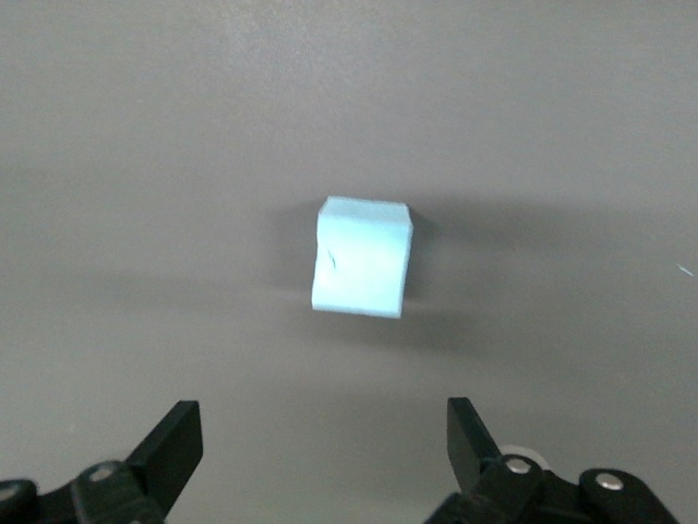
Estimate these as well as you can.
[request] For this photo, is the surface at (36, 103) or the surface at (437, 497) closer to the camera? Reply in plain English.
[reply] The surface at (36, 103) is closer to the camera.
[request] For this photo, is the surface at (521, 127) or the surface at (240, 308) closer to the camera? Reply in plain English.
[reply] The surface at (521, 127) is closer to the camera.
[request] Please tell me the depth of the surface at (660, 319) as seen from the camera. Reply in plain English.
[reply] I'd estimate 0.323 metres.
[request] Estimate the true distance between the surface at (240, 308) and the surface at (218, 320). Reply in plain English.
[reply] Approximately 0.023 metres.
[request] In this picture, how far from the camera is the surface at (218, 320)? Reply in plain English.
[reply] It's about 0.349 metres away.
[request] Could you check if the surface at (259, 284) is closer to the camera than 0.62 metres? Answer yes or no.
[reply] yes
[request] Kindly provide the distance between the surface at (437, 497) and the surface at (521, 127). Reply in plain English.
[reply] Estimated: 0.330 metres.
